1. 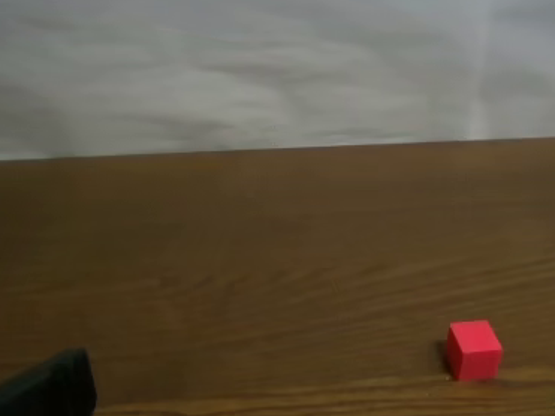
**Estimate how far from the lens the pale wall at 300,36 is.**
Depth: 0.575 m.

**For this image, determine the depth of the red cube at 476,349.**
That's 0.290 m.

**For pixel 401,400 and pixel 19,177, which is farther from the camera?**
The farther one is pixel 19,177.

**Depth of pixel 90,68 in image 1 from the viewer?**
I'd say 0.589 m.

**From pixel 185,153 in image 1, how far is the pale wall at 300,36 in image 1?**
That's roughly 0.205 m.

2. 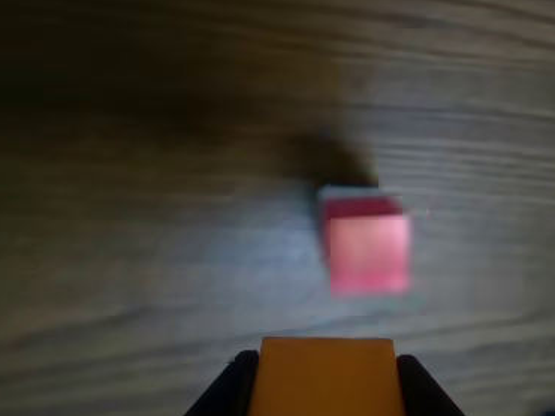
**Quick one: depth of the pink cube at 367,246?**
Somewhere near 0.156 m.

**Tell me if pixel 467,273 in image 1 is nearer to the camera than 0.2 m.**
No.

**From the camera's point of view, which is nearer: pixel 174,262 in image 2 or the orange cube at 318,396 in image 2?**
The orange cube at 318,396 in image 2 is closer to the camera.

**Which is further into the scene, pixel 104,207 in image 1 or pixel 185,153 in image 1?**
The more distant is pixel 185,153 in image 1.

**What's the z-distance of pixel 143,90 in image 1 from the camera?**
I'd say 0.605 m.

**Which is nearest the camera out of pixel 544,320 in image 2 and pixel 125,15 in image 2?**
That would be pixel 125,15 in image 2.

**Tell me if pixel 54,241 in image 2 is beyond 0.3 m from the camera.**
No.

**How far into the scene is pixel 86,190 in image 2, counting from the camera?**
Around 0.199 m.

